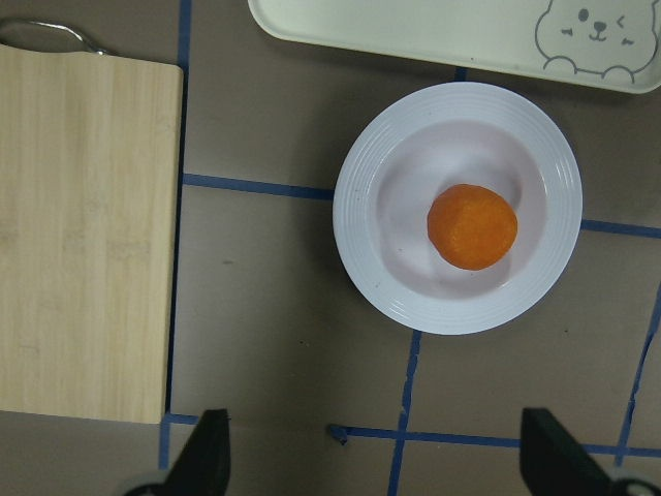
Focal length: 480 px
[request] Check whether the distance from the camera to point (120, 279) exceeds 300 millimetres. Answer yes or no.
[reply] Yes
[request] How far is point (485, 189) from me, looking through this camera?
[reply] 401 millimetres
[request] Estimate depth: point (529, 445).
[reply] 140 millimetres
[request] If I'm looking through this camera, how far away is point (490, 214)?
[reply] 383 millimetres
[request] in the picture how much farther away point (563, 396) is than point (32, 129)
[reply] 104 millimetres
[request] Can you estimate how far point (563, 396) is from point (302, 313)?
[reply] 289 millimetres
